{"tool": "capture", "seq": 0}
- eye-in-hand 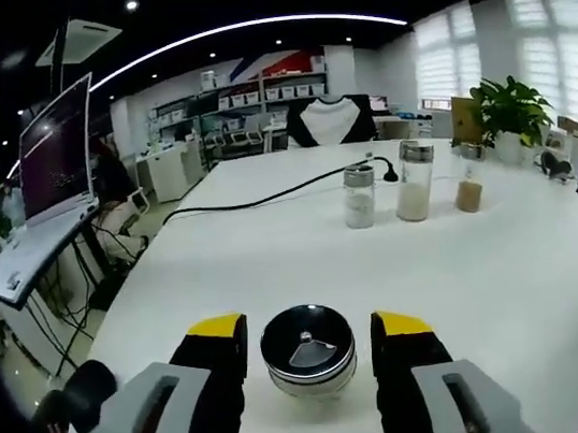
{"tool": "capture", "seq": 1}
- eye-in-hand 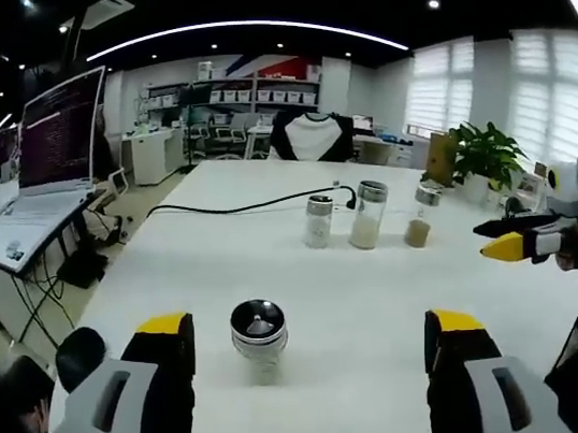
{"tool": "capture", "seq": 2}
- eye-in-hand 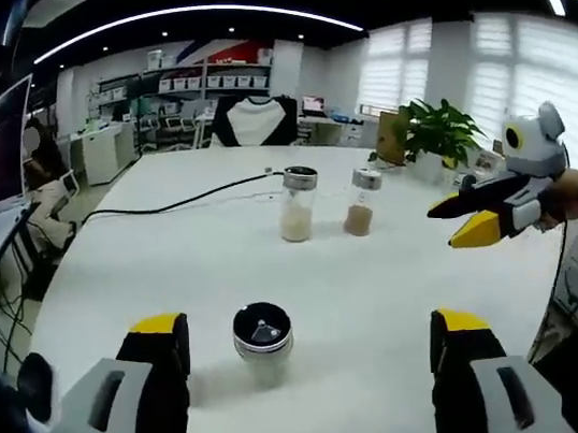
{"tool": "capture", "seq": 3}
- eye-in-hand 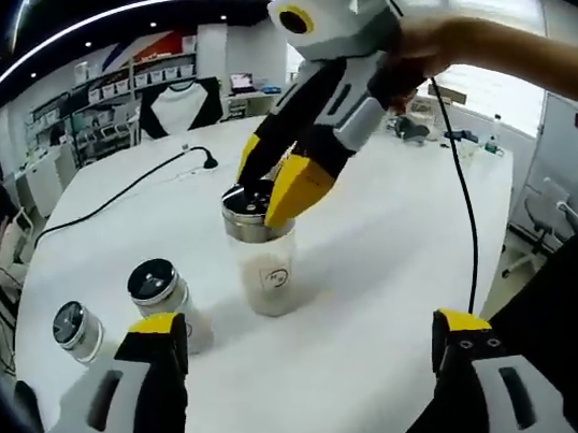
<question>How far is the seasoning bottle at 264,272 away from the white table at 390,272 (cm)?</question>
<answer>The seasoning bottle at 264,272 and the white table at 390,272 sit about 16.5 centimeters from each other.</answer>
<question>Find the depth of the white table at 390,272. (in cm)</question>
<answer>From the lens, the white table at 390,272 is about 25.2 centimeters away.</answer>
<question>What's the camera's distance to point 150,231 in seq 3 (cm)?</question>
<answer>The depth of point 150,231 in seq 3 is 32.7 centimeters.</answer>
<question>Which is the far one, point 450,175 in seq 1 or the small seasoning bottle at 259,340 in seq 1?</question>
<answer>Depth comparison of point 450,175 in seq 1 and the small seasoning bottle at 259,340 in seq 1: the farther is point 450,175 in seq 1.</answer>
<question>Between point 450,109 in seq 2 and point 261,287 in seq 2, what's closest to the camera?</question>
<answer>Depth-wise, of point 450,109 in seq 2 and point 261,287 in seq 2, the nearer is point 261,287 in seq 2.</answer>
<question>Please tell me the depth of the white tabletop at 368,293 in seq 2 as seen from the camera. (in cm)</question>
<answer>The depth of the white tabletop at 368,293 in seq 2 is 29.5 centimeters.</answer>
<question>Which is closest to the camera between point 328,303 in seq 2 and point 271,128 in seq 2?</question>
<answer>Comparing point 328,303 in seq 2 and point 271,128 in seq 2, the smaller distance from the camera belongs to point 328,303 in seq 2.</answer>
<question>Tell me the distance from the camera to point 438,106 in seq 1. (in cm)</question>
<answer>The camera depth at point 438,106 in seq 1 is 269.7 centimeters.</answer>
